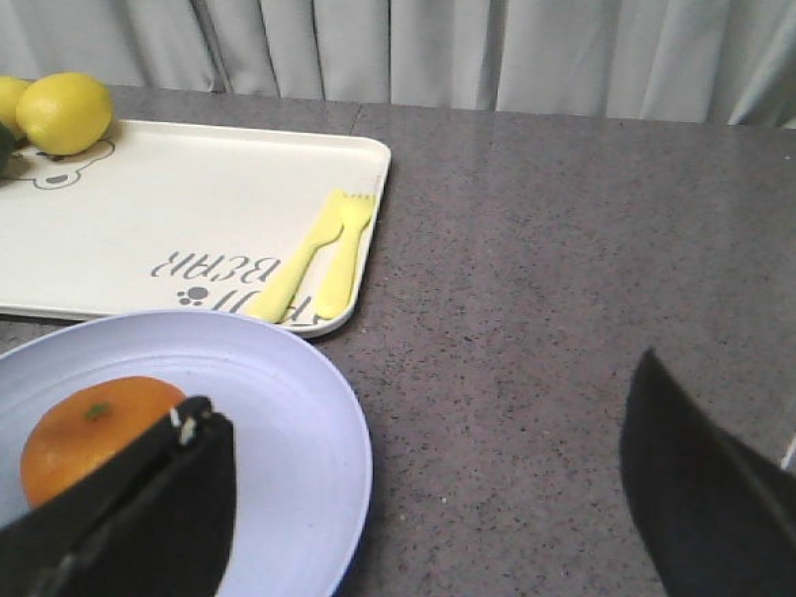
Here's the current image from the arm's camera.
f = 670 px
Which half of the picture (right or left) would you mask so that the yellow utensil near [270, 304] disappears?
left
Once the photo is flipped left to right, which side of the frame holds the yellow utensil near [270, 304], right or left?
right
